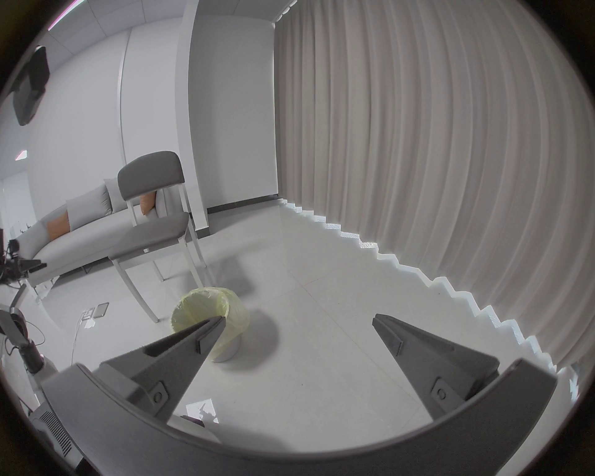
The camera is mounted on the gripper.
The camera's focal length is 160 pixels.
The camera is separated from the spot at column 321, row 115 by 1.27 m.
The spot at column 261, row 247 has a depth from the camera of 1.29 m.
The estimated depth of the spot at column 298, row 267 from the camera is 1.06 m.
Between the spot at column 340, row 264 and the spot at column 410, row 297, the more distant from the lens is the spot at column 340, row 264.
